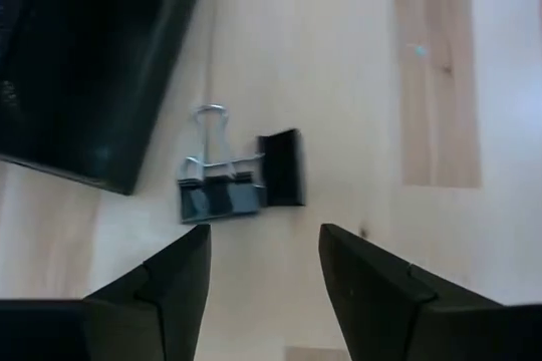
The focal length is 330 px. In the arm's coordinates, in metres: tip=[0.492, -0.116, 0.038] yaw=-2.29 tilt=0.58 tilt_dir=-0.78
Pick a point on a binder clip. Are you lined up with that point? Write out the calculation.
Binder clip: pixel (226, 196)
Where the gripper would land: (258, 245)
Gap right in the picture ~ -0.014 m
Gap up in the picture ~ 0.021 m
Picture right, in the arm's axes = (cos(yaw), sin(yaw)) = (cos(-2.29), sin(-2.29)) = (-0.659, -0.752)
Picture up, in the arm's axes = (-sin(yaw), cos(yaw)) = (0.752, -0.659)
Move = gap right * picture right + gap up * picture up = -0.014 * (-0.659, -0.752) + 0.021 * (0.752, -0.659) = (0.025, -0.003) m
Goal = tip + move = (0.492, -0.116) + (0.025, -0.003) = (0.517, -0.119) m
Length of the move = sqrt(0.025**2 + (-0.003)**2) = 0.025 m
Lined up (within 0.02 m)? 0.025 >= 0.02, so no
